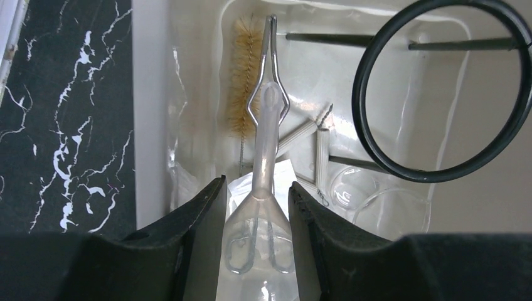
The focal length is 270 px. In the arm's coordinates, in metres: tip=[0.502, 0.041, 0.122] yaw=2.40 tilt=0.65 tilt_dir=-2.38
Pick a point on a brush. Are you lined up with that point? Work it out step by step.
Brush: at (241, 94)
Spot straight below the gripper: (252, 148)
Offset right in the picture ~ -0.009 m
Offset up in the picture ~ 0.047 m
Picture right, in the arm's axes = (cos(yaw), sin(yaw)) = (cos(2.40), sin(2.40)) = (-0.737, 0.675)
Picture up, in the arm's axes = (-sin(yaw), cos(yaw)) = (-0.675, -0.737)
Move = offset right * picture right + offset up * picture up = -0.009 * (-0.737, 0.675) + 0.047 * (-0.675, -0.737) = (-0.025, -0.041) m
Goal = tip + move = (0.502, 0.041) + (-0.025, -0.041) = (0.477, 0.000) m
Length of the move = sqrt((-0.025)**2 + (-0.041)**2) = 0.048 m
Lined up (within 0.02 m)? 0.048 >= 0.02, so no
